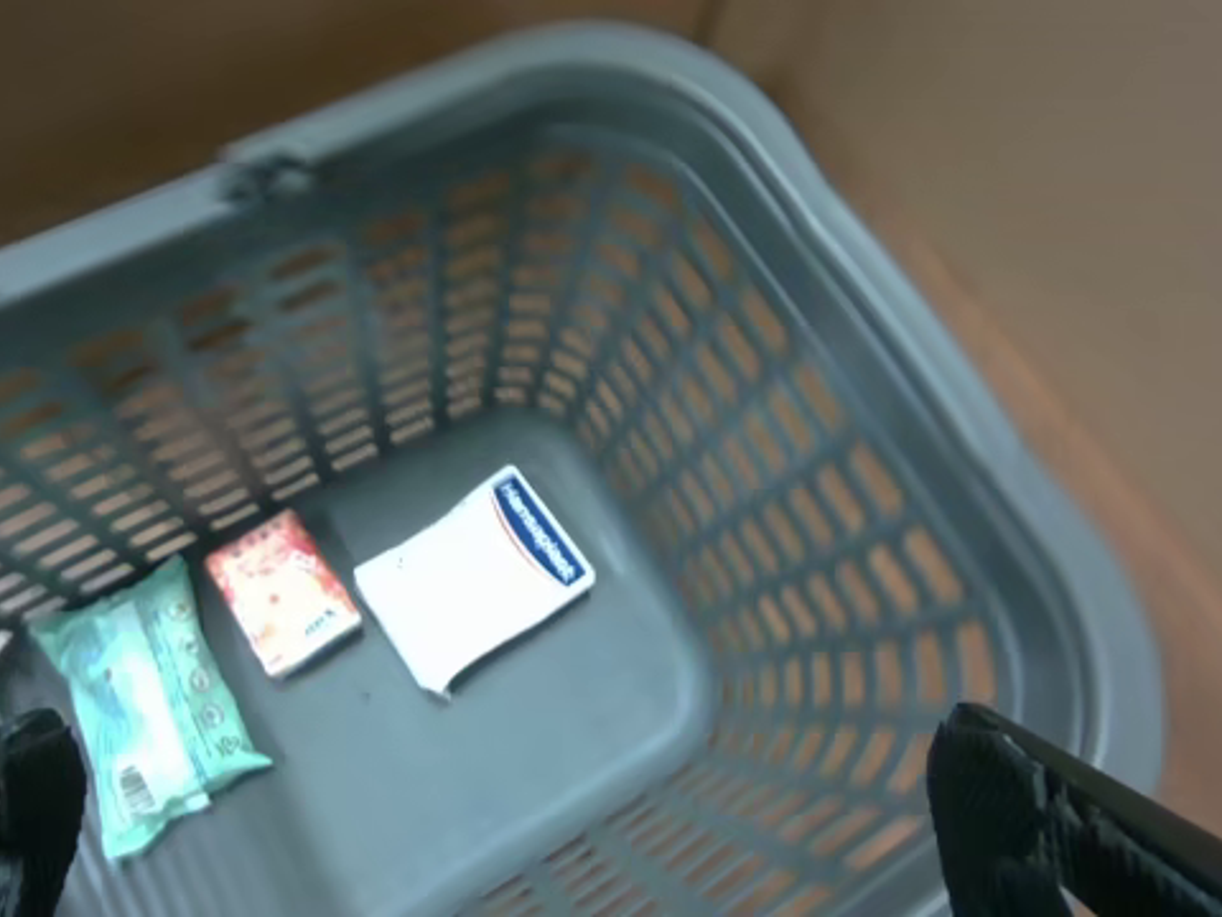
Operator: I'd like to know the width of the red packet seen at <286, 594>.
Robot: 5.1 centimeters
Operator: Next, the distance between the teal packet seen at <128, 650> and the red packet seen at <286, 594>.
Robot: 8.0 centimeters
